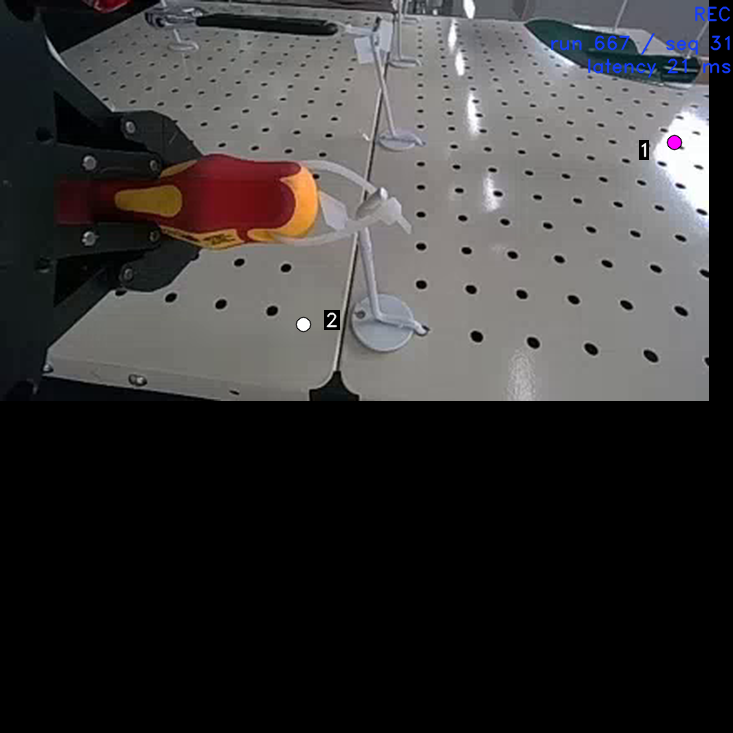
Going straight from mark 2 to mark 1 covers 14.3 inches.
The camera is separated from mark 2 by 7.5 inches.
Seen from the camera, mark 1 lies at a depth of 12.9 inches.
